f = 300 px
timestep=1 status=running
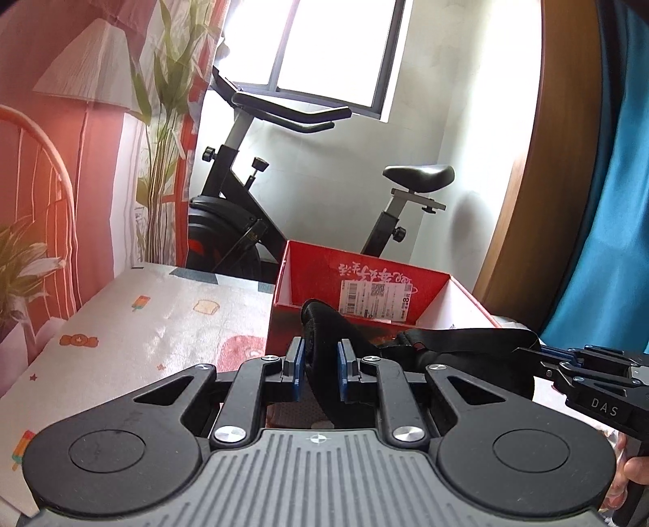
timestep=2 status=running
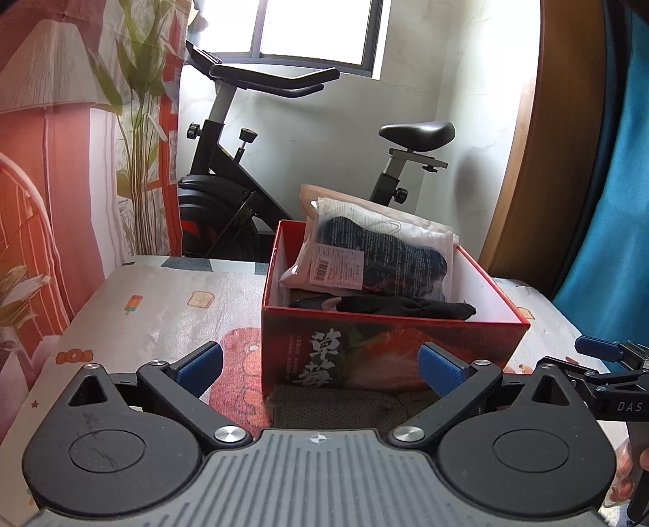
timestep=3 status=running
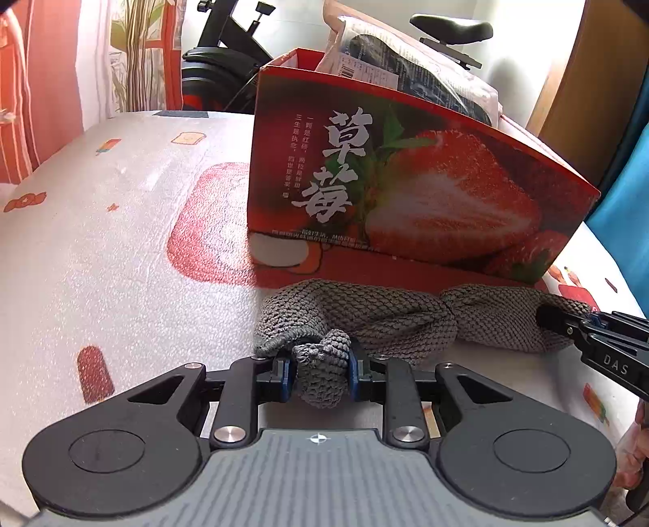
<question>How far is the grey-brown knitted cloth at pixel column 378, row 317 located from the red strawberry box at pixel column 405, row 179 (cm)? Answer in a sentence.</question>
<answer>The Euclidean distance from the grey-brown knitted cloth at pixel column 378, row 317 to the red strawberry box at pixel column 405, row 179 measures 9.7 centimetres.</answer>
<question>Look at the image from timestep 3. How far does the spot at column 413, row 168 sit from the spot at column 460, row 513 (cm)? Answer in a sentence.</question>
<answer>The direct distance between the spot at column 460, row 513 and the spot at column 413, row 168 works out to 19.3 centimetres.</answer>
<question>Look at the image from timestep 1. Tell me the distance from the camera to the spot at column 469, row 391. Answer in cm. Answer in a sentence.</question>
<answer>From the lens, the spot at column 469, row 391 is about 7.9 centimetres away.</answer>
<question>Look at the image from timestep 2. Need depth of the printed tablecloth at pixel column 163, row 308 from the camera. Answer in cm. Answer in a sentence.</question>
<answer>The range from the camera to the printed tablecloth at pixel column 163, row 308 is 42.2 centimetres.</answer>
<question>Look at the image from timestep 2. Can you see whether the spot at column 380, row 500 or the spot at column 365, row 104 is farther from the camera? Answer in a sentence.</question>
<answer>Given the spot at column 380, row 500 and the spot at column 365, row 104, the farther one from the lens is the spot at column 365, row 104.</answer>
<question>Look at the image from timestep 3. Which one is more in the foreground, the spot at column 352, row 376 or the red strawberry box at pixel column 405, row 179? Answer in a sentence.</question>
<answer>Between the red strawberry box at pixel column 405, row 179 and the spot at column 352, row 376, the nearer to the camera turns out to be the spot at column 352, row 376.</answer>
